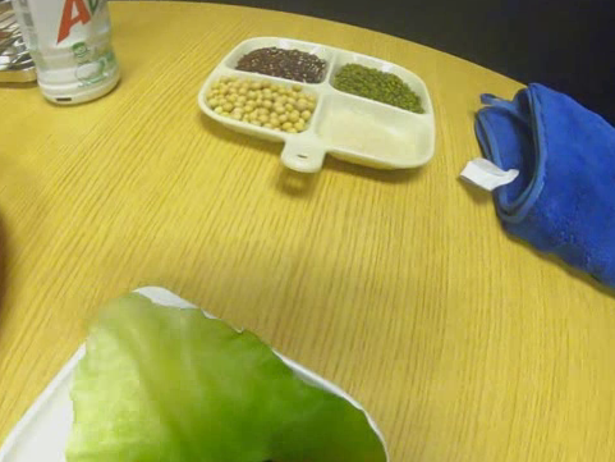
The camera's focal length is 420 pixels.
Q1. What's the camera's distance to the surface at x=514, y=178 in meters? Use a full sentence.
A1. The estimated depth of the surface at x=514, y=178 from the camera is 0.252m.

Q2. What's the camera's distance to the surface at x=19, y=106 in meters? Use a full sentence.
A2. The estimated depth of the surface at x=19, y=106 from the camera is 0.268m.

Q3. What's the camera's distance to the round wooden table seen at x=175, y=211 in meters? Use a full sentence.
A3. The estimated depth of the round wooden table seen at x=175, y=211 from the camera is 0.220m.

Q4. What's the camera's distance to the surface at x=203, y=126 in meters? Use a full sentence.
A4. The estimated depth of the surface at x=203, y=126 from the camera is 0.269m.

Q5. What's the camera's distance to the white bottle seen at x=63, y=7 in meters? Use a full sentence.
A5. The estimated depth of the white bottle seen at x=63, y=7 from the camera is 0.195m.

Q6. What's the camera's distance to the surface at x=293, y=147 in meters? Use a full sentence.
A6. The estimated depth of the surface at x=293, y=147 from the camera is 0.236m.

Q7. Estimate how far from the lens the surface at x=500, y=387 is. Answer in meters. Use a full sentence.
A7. The camera sees the surface at x=500, y=387 at a depth of 0.185m.

